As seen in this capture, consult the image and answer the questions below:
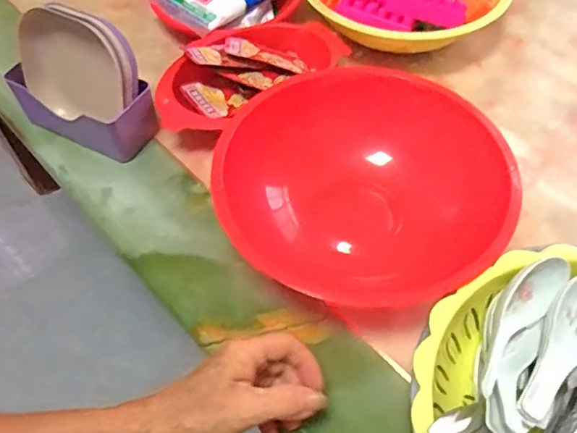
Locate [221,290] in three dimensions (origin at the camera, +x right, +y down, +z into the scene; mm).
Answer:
(-59, 65, 459)

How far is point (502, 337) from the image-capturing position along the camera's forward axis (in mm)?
380

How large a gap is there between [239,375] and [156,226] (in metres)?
0.202

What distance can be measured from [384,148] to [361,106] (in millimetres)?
45

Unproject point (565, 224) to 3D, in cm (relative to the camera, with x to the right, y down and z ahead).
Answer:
(26.4, 0.8, 50.3)

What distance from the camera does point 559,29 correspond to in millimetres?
669

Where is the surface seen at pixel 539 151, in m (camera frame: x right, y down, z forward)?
(0.264, -0.068, 0.555)

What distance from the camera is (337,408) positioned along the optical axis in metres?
0.407

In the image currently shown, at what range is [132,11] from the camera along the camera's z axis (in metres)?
0.720

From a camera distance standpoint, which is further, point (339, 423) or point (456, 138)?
point (456, 138)

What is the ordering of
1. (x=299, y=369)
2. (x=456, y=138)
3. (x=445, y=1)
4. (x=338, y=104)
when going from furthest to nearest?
(x=445, y=1) → (x=338, y=104) → (x=456, y=138) → (x=299, y=369)

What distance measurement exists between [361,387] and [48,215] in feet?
2.946

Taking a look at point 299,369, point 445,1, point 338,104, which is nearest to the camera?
point 299,369

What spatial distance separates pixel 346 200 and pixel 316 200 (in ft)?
0.094

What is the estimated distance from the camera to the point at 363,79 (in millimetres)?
490

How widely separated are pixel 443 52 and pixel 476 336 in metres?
0.382

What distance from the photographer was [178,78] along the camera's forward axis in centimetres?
56.8

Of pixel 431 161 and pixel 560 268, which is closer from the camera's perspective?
pixel 560 268

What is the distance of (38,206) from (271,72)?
76.2 cm

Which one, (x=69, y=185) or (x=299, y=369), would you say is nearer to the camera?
(x=299, y=369)

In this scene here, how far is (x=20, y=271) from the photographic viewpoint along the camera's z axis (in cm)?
104.1

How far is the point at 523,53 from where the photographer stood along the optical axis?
2.114 feet

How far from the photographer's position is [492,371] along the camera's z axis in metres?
0.352
